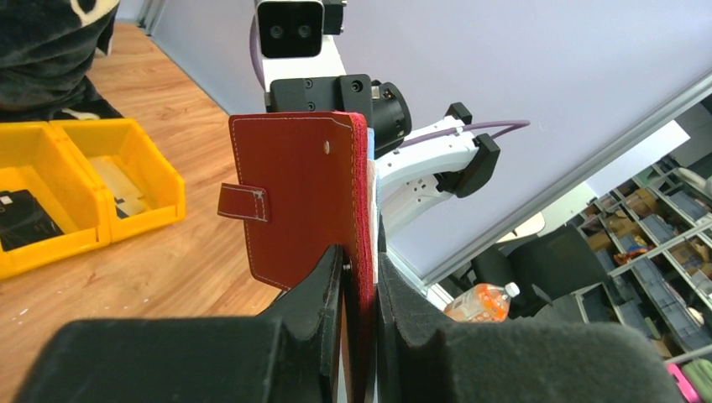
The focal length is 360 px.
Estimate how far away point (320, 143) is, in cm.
13.4
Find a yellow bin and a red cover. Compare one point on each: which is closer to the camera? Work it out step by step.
Yellow bin: at (112, 140), depth ~ 57.5 cm
Red cover: at (297, 199), depth ~ 15.5 cm
Depths: 15.5 < 57.5
Closer: red cover
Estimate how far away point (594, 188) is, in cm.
361.3
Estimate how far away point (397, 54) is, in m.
0.801
